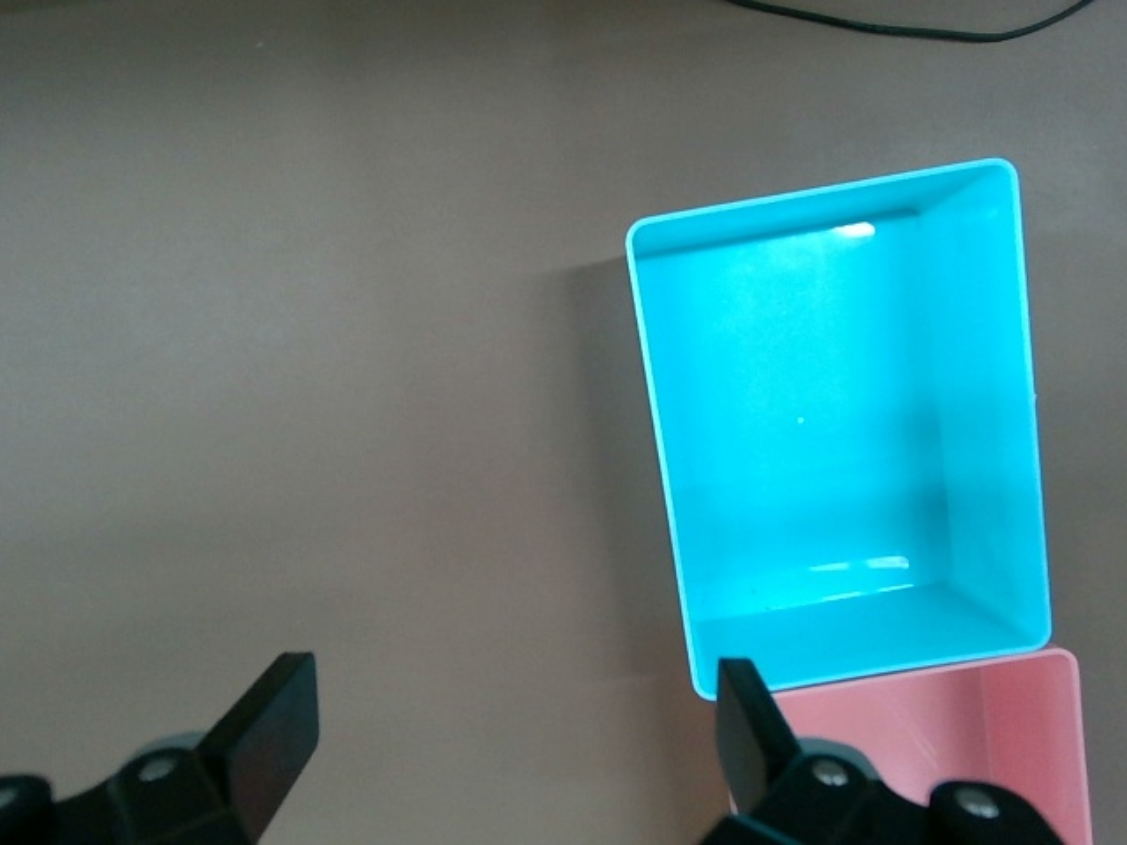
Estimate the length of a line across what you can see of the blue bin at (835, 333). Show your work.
Actual size: about 25.6 cm
Edge pixels: (660, 459), (1034, 401)
Size in pixels = sqrt((1034 - 660)^2 + (459 - 401)^2) = 378 px
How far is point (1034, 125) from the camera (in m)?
0.51
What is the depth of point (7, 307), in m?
0.53
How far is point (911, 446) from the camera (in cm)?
54.2
